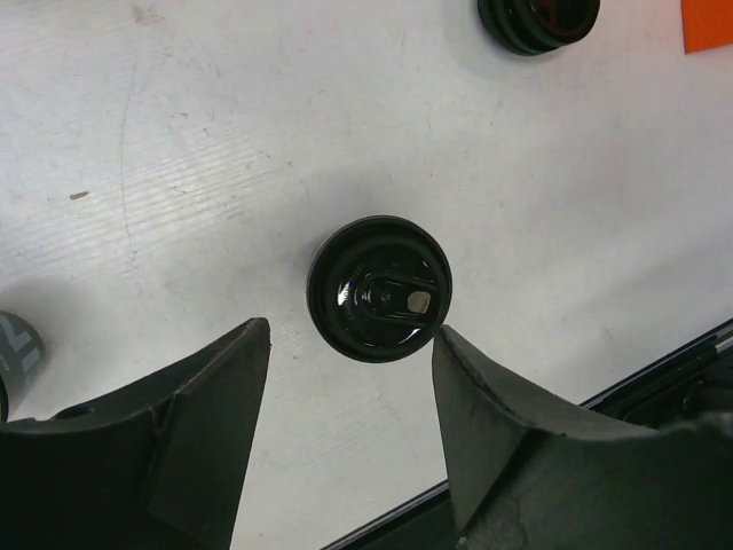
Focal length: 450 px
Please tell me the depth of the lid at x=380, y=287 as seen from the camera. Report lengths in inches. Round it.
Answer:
10
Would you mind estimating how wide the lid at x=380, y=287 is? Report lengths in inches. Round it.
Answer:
3
